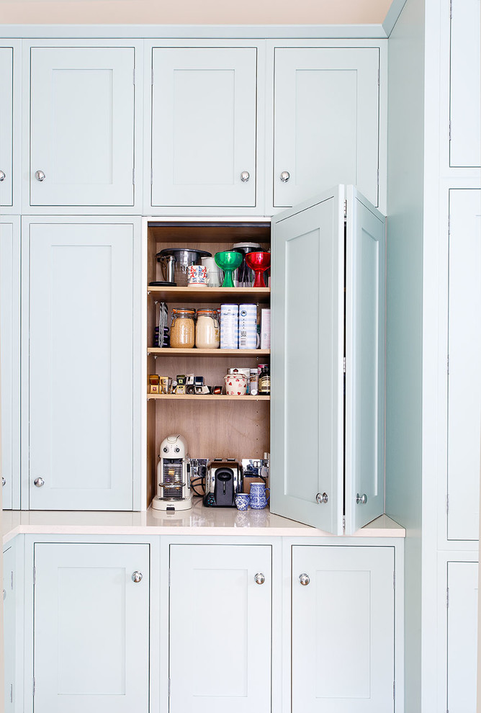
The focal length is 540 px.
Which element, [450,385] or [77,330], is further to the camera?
[77,330]

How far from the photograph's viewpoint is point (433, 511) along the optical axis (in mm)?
1637

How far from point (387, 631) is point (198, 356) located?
1260 mm

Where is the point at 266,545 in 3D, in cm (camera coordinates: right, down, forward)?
(9, 64, 181)

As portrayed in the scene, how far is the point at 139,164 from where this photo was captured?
1966 mm

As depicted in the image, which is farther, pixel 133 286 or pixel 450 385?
pixel 133 286

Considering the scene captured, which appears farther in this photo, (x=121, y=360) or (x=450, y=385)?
(x=121, y=360)

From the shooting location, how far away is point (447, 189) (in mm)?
1648

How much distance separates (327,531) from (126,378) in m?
0.88

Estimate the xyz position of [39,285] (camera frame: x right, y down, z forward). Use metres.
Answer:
(-0.73, -0.26, 1.96)

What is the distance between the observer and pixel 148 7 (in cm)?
210

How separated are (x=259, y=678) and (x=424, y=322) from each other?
1288 mm

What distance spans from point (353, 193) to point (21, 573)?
167cm

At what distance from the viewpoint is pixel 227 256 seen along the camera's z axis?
207cm

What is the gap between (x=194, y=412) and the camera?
2.32m

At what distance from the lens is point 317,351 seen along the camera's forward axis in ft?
5.82

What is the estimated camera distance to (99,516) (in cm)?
192

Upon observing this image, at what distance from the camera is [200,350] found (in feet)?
6.72

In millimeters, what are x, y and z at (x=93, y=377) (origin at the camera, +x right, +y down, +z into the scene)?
(-536, 75, 1966)

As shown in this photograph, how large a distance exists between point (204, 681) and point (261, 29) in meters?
2.27

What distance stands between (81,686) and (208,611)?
50 centimetres
